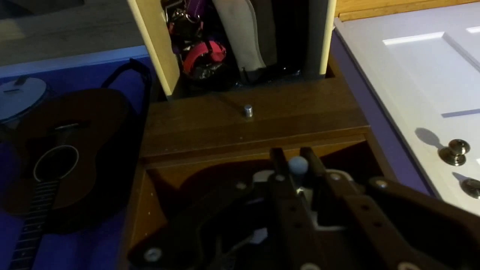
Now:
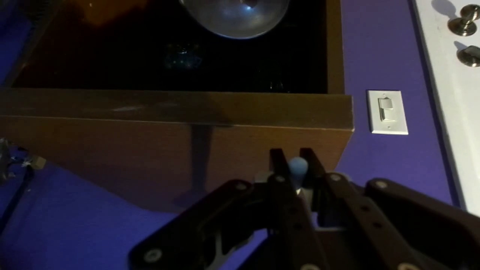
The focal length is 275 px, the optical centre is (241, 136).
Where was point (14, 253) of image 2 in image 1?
out of view
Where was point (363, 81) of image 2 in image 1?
hidden
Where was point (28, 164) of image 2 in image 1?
out of view
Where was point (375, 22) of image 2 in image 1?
hidden
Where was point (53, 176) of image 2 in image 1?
out of view
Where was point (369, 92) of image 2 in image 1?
hidden
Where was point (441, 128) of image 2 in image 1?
out of view
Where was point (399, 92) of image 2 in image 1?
hidden
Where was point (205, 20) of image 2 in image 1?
hidden
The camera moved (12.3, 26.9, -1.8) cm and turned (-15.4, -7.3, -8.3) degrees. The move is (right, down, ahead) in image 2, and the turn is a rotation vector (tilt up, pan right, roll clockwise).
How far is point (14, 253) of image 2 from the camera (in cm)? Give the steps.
Same point in image 1: out of view, so can't triangulate
Depth by eye ≈ 61.2 cm
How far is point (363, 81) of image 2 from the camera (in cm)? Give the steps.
Same point in image 1: hidden, so can't triangulate
Depth by eye ≈ 72.5 cm
